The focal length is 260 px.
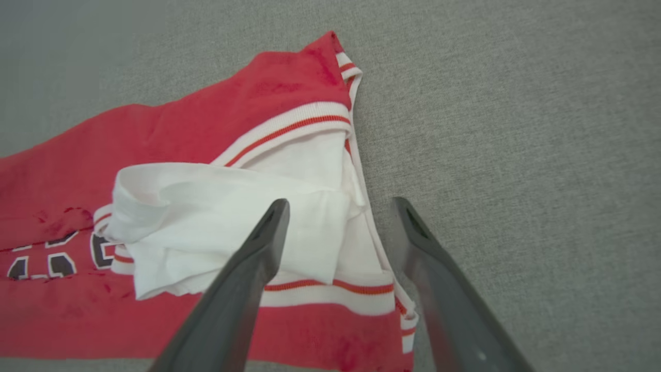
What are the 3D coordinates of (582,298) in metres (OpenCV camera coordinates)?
(0.118, 0.053, 0.113)

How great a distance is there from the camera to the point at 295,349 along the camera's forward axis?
0.414ft

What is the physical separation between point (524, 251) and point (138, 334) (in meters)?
0.217

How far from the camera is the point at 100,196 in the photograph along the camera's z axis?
0.165m

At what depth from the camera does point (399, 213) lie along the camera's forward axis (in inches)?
3.69

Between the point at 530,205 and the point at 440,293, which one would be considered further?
the point at 530,205

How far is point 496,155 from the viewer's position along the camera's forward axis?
133 millimetres

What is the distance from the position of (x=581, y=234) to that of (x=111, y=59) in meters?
0.358

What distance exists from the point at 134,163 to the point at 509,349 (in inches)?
8.00

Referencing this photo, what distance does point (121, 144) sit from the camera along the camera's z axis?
0.546ft

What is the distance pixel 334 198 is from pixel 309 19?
0.141 metres

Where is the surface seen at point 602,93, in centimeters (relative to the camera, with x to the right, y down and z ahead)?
(14.8, -5.0, 13.1)

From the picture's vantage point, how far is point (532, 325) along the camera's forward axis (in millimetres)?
114

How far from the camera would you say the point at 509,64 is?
14.4 cm

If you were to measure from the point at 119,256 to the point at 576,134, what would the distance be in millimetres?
256

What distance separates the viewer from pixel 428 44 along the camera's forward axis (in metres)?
0.157

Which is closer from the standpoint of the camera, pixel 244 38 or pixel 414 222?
pixel 414 222

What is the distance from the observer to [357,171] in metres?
0.132

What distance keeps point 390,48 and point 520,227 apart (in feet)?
0.416

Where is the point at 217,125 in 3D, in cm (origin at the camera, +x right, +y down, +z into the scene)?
(-6.7, -3.5, 15.0)

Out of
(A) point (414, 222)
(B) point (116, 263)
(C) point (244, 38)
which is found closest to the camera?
(A) point (414, 222)

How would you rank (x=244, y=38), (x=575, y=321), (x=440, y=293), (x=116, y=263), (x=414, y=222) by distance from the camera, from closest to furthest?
(x=440, y=293), (x=414, y=222), (x=575, y=321), (x=116, y=263), (x=244, y=38)

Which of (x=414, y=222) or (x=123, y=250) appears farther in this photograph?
(x=123, y=250)
